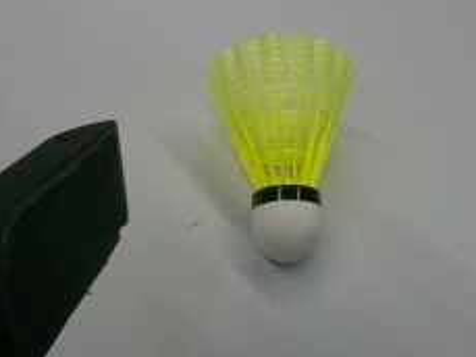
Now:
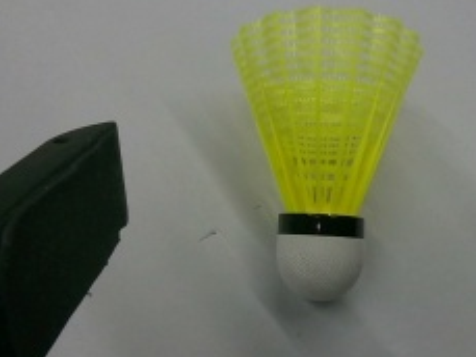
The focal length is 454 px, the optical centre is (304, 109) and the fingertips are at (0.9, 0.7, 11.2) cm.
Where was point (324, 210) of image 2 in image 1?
[288, 182]
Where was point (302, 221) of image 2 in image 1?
[270, 193]
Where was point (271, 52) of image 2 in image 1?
[240, 69]
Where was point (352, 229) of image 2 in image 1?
[312, 197]
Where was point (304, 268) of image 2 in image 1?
[275, 226]
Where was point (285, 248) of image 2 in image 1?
[259, 215]
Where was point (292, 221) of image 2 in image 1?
[262, 195]
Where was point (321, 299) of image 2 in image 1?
[291, 260]
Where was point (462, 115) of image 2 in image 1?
[395, 133]
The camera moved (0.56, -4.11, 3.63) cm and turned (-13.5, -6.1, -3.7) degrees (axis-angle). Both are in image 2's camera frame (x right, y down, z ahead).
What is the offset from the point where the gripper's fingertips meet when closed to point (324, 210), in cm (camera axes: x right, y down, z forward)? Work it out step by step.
Match in image 1: (288, 182)
Lens distortion: small
Without the rotation = (288, 182) rotated by (13.5, 6.1, 3.7) degrees = (335, 75)
Disparity in y = 75 - 210 = -135 px
Pixels from centre = 75 - 109 = -34 px
Depth = (focal length * move down - pixels from centre * move ahead) / disparity = (454 * (-4.11) - (-34) * 3.63) / (-135) = (-1865.94 - (-123.42)) / (-135) = -1742.52 / (-135) = 12.9 cm
Right of the camera = (x - centre x) * depth / focal length = (324 - 304) * 12.9 / 454 = 0.6 cm
Down from the camera = (y - centre y) * depth / focal length = (210 - 109) * 12.9 / 454 = 2.9 cm
Offset = (right, down, depth) - fingertips = (0.6, 2.9, 12.9) - (0.9, 0.7, 11.2) = (-0.3, 2.2, 1.7) cm
Would the fingertips close on that exact spot? no
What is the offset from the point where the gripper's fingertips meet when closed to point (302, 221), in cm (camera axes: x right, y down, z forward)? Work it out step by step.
Match in image 1: (270, 193)
Lens distortion: small
Without the rotation = (270, 193) rotated by (13.5, 6.1, 3.7) degrees = (317, 84)
Disparity in y = 84 - 221 = -137 px
Pixels from centre = 84 - 109 = -25 px
Depth = (focal length * move down - pixels from centre * move ahead) / disparity = (454 * (-4.11) - (-25) * 3.63) / (-137) = (-1865.94 - (-90.75)) / (-137) = -1775.19 / (-137) = 13.0 cm
Right of the camera = (x - centre x) * depth / focal length = (302 - 304) * 13.0 / 454 = -0.1 cm
Down from the camera = (y - centre y) * depth / focal length = (221 - 109) * 13.0 / 454 = 3.2 cm
Offset = (right, down, depth) - fingertips = (-0.1, 3.2, 13.0) - (0.9, 0.7, 11.2) = (-1.0, 2.5, 1.8) cm
Would the fingertips close on that exact spot? no
